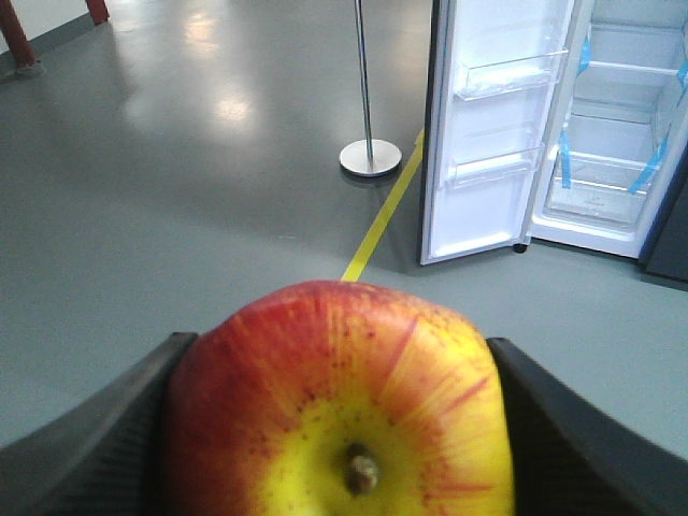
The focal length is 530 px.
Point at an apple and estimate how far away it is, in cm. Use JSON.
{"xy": [340, 398], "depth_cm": 8.9}
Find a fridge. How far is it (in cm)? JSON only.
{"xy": [557, 108], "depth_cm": 149.2}
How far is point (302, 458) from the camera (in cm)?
8.9
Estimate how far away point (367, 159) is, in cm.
230.8
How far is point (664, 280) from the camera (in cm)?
172.1
